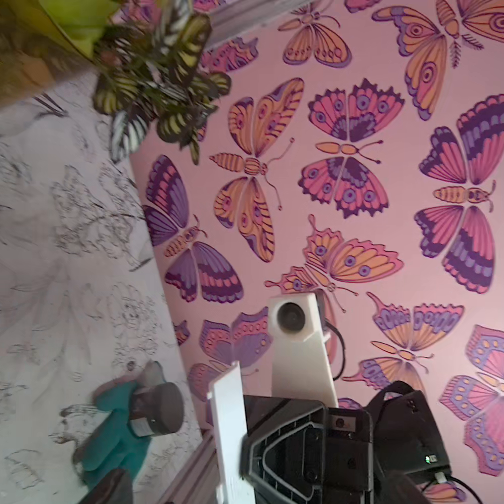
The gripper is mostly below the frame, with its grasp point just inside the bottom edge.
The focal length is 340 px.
(1) distance from fingertips to the teal rubber glove @ [115, 436]?
Solution: Right now, the teal rubber glove @ [115, 436] is 401 mm from the gripper tips.
(2) Along the tool's pointing axis, how far past the tip is the thin white cover plate @ [235, 472]?
Solution: Only counting the approach direction, the thin white cover plate @ [235, 472] is forward of the fingertip plane by 48 mm.
(3) In which lateral direction, left or right, does the thin white cover plate @ [235, 472] sit relative to the gripper?
Solution: Relative to my fingers, the thin white cover plate @ [235, 472] is on my left.
